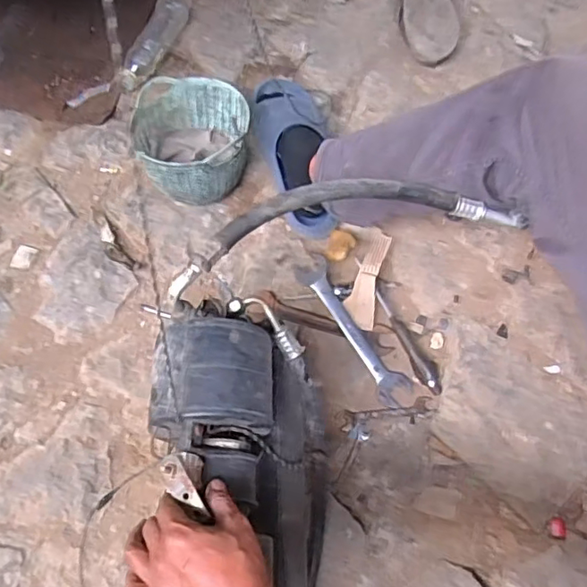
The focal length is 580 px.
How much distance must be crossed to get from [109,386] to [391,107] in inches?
26.64

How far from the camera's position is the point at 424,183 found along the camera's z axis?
68.8cm

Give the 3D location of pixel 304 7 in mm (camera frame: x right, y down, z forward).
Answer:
(22, -560, 1142)

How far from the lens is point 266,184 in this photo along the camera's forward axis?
3.306 ft

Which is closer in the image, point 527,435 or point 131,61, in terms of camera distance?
point 527,435

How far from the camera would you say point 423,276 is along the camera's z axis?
3.065 feet

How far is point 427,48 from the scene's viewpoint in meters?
1.054

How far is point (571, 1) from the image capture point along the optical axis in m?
1.145

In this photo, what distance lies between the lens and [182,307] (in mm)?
648

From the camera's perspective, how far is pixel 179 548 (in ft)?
1.510

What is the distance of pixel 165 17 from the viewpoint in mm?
1115

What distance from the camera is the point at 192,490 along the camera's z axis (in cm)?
51.9

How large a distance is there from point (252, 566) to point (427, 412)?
455mm

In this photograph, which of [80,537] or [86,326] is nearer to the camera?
[80,537]

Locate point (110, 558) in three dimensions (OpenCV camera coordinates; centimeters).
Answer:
(-24.5, 35.5, 78.0)

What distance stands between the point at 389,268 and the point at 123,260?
429 millimetres

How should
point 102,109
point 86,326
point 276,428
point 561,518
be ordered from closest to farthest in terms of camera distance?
point 276,428 < point 561,518 < point 86,326 < point 102,109

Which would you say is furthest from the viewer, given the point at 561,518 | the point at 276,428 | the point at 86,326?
the point at 86,326

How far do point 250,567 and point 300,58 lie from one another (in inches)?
36.23

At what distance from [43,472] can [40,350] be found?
0.603 ft

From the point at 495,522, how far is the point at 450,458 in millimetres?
97

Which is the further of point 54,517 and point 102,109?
point 102,109

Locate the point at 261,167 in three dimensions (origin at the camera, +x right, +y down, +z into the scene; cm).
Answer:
(-5.5, -21.6, 100.4)
